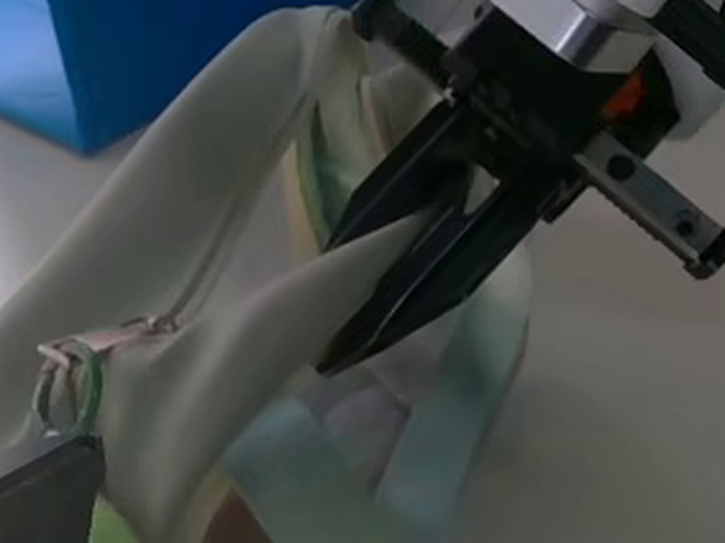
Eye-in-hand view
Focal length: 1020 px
Which is further off, the surface at <139, 429> or the surface at <426, 482>?
The surface at <426, 482>

How far does the surface at <331, 334> lie from the point of view of this shot? Round it. Don't use digits.
Twenty-four centimetres

What is the distance between the camera and the surface at <662, 195>? Round it. Don't use digits.
Twenty-five centimetres

Estimate how far from the lens the surface at <55, 385> is. Round it. Don't use digits.
Twenty centimetres

What's the spatial distance between the surface at <55, 385> and the surface at <662, 195>? Round it. Don't use digits.
Fifteen centimetres

Depth of the surface at <106, 6> from the viewer? Round it. Don't use digits.
Fifty-three centimetres

Measure the straight-line distance from the surface at <426, 482> to the surface at <508, 154>. Round it. Don't use digits.
Nine centimetres

From where this photo was taken, how far away is the surface at <508, 154>? Round it. Don't use digits.
Twenty-seven centimetres

